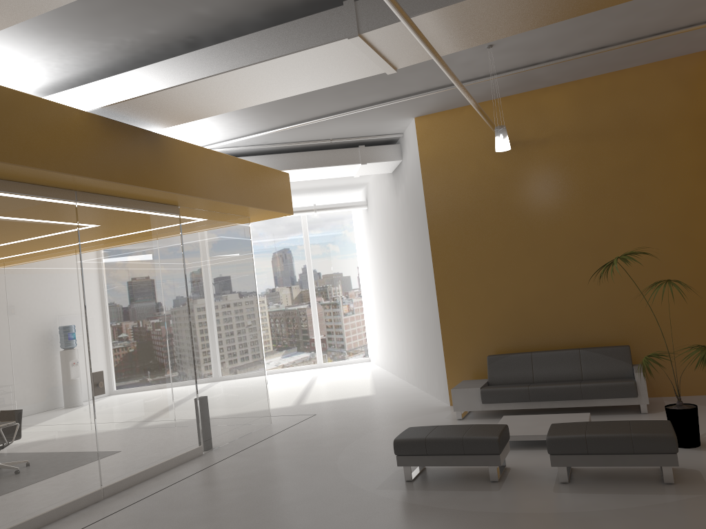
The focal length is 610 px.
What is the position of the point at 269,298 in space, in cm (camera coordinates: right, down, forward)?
(-234, 95, 1709)

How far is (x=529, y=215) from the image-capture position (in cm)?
890

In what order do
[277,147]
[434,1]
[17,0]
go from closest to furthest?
[17,0] → [434,1] → [277,147]

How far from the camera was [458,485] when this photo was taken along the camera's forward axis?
18.1 ft

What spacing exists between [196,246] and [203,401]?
2094 mm

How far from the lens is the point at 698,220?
8060 mm

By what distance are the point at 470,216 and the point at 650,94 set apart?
291cm

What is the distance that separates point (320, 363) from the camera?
56.1ft

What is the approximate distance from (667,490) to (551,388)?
9.65 ft

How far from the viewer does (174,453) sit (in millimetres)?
7475

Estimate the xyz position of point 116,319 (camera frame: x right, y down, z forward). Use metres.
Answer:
(-2.67, 0.63, 6.90)

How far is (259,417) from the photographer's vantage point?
9.29 meters

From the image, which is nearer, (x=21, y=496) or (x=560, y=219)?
(x=21, y=496)

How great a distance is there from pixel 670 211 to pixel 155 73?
667cm

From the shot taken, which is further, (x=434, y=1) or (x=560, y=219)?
(x=560, y=219)

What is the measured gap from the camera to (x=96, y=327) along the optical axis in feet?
21.7

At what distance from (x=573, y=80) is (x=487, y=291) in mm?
3241

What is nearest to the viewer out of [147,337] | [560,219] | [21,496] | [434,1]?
[434,1]

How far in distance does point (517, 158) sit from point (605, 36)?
85.6 inches

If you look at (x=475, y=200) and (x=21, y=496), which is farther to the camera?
(x=475, y=200)

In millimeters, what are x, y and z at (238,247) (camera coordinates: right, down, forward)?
(-1748, -259, 9366)

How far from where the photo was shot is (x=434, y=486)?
18.2 ft

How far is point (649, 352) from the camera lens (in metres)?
8.27
